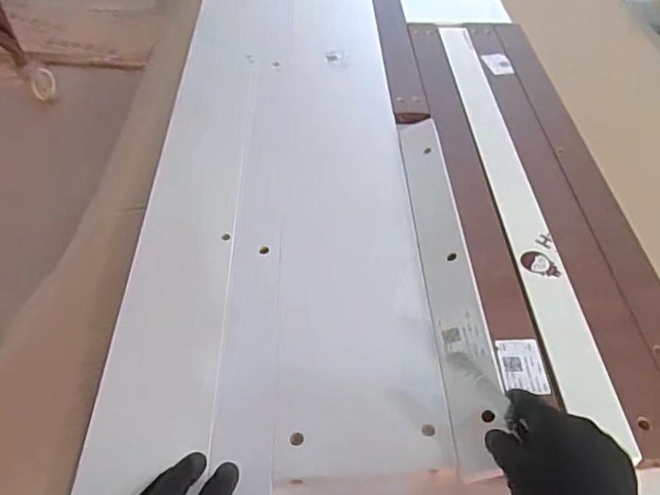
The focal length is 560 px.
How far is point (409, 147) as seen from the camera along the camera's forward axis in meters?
0.724

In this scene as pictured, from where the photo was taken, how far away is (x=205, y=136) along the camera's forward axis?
74.5 centimetres

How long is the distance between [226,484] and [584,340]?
34.7cm

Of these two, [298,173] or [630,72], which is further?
[630,72]

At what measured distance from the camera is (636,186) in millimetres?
924

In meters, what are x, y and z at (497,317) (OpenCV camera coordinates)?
(0.167, 0.070, 0.537)

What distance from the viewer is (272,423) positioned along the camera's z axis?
0.468 m

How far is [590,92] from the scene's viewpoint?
1.031 metres

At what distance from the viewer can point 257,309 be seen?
0.558 meters

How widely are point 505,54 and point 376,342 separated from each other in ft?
1.937

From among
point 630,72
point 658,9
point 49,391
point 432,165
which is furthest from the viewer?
point 658,9

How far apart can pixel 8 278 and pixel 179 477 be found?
5.562 ft

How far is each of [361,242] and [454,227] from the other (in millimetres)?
105

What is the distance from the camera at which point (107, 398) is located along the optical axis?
48.3 cm

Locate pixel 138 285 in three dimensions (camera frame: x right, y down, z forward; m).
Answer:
(-0.185, 0.039, 0.571)

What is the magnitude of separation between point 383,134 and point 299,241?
21.9cm

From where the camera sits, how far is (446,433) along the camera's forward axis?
452mm

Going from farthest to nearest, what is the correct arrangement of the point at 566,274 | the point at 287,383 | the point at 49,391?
the point at 49,391, the point at 566,274, the point at 287,383

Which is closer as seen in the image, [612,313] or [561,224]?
[612,313]

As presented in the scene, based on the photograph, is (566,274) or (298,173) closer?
(566,274)

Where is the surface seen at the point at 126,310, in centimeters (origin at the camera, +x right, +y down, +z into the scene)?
(-19.0, 6.2, 55.0)

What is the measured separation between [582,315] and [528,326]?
57 mm

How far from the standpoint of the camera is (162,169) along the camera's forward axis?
70.6 cm
